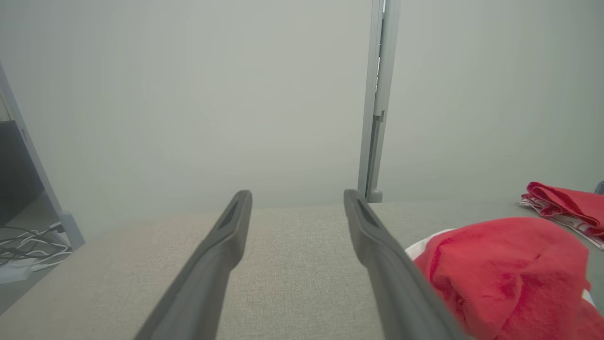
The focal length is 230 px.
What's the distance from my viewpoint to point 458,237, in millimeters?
212 mm.

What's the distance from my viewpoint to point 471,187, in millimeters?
818 mm.

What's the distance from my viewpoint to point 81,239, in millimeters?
748 mm.

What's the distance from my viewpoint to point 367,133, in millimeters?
706 mm.

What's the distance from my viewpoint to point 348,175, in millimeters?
754 mm.

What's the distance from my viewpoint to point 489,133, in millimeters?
736 mm.

